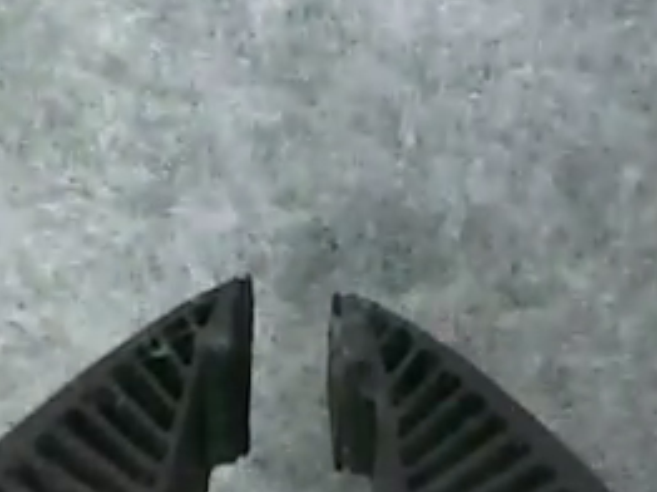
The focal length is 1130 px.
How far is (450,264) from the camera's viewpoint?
0.453 feet

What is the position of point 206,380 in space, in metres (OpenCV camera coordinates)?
(-0.012, 0.013, 0.116)

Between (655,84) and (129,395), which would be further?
(655,84)

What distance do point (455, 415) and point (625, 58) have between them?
55 mm

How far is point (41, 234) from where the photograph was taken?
139 millimetres

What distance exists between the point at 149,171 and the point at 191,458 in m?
0.043

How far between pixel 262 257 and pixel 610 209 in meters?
0.043

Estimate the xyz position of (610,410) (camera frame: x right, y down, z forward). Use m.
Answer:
(0.034, 0.020, 0.138)

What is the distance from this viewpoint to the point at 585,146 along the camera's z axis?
139 mm

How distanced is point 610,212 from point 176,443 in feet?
0.205

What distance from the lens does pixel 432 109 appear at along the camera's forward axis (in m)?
0.139

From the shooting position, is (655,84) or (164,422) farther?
(655,84)

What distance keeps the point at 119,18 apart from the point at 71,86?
0.034 ft

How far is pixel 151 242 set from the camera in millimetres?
139

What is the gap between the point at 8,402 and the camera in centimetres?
13.8

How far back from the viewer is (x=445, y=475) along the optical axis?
10.2cm

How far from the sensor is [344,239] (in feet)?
0.454

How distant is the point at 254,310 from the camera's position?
0.137 metres

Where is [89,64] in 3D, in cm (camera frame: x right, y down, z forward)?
(-3.0, -2.3, 14.0)
